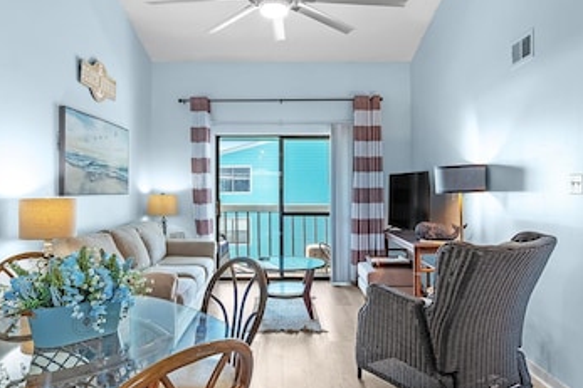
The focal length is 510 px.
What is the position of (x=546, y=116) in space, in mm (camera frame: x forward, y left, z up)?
(3321, -1660, 511)

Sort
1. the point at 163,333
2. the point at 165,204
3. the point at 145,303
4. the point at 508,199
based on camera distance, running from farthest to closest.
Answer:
the point at 165,204
the point at 508,199
the point at 145,303
the point at 163,333

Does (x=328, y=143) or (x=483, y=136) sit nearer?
(x=483, y=136)

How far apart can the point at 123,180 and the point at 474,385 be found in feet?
12.9

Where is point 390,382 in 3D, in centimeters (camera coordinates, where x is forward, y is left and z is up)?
(305, -57, -108)

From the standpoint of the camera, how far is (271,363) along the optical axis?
3.67m

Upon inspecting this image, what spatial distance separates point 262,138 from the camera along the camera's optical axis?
669 centimetres

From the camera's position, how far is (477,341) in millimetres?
2757

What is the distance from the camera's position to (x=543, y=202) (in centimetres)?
341

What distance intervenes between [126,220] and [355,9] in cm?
341

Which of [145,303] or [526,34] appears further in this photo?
[526,34]

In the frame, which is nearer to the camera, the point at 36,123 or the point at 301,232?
the point at 36,123

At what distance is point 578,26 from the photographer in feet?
9.55

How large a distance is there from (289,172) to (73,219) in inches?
155

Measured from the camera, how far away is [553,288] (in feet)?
10.8

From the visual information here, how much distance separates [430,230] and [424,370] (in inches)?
79.1

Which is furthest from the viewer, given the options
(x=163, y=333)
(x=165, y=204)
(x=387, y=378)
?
(x=165, y=204)

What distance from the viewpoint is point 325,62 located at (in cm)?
647

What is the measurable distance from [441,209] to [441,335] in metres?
2.53

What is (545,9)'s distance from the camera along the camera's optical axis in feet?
10.7

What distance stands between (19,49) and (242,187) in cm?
402

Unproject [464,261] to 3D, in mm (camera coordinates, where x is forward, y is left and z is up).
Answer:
(2523, -837, -319)

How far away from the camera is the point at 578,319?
3015mm
